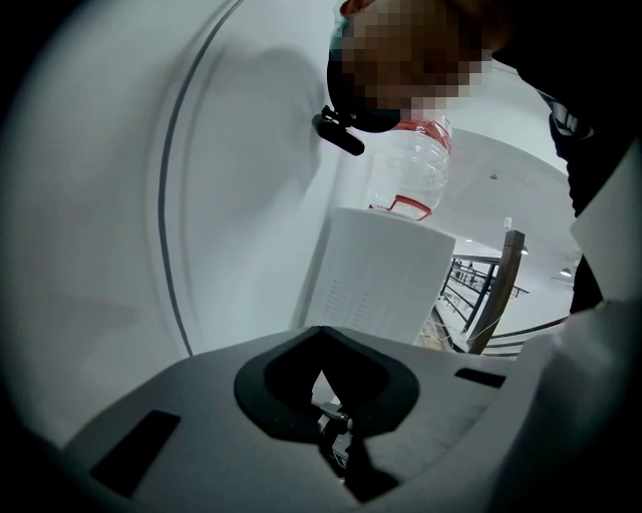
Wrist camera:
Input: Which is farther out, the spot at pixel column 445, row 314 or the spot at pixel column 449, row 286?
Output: spot at pixel column 449, row 286
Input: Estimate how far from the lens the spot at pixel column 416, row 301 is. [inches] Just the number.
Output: 10.5
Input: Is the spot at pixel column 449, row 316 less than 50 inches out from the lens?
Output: No
